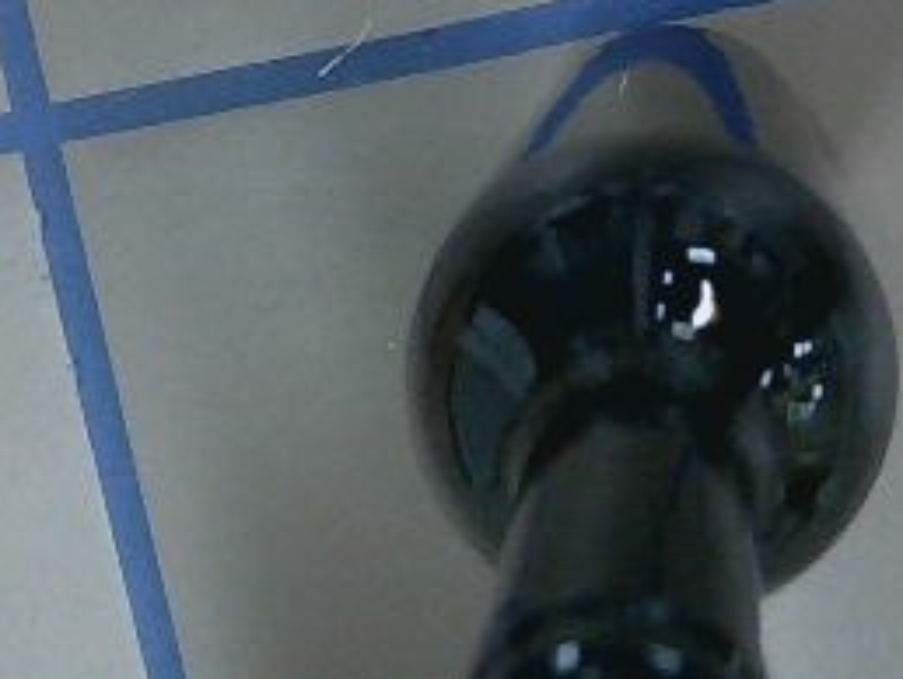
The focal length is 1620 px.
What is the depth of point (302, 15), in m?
0.387
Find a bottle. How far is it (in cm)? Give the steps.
Pixel: (656, 362)
Endpoints: (450, 494), (885, 442)
Span in pixels = √((885 − 450)² + (494 − 442)²) = 438 px
Actual span ≈ 5.8 cm
Distance from the camera = focal length × actual span ÷ span in pixels = 1620 × 5.8 ÷ 438 = 21.5 cm
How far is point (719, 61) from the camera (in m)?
0.372
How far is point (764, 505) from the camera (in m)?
0.191
